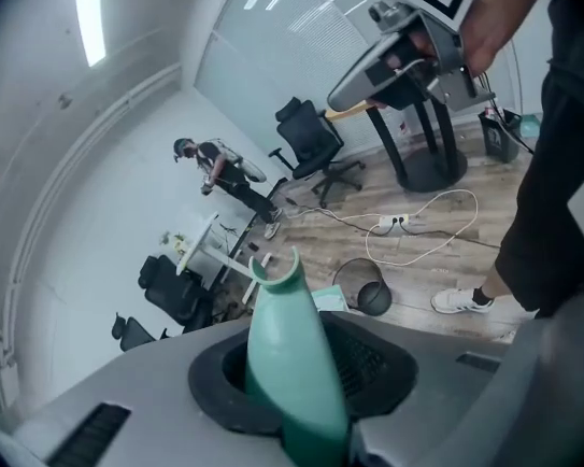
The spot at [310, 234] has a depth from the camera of 1577 mm.
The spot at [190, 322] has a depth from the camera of 1282 mm.
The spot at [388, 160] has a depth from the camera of 1380 mm.
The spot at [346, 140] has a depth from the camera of 1837 mm.
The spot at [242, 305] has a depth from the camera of 1666 mm.
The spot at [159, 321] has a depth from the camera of 1936 mm.
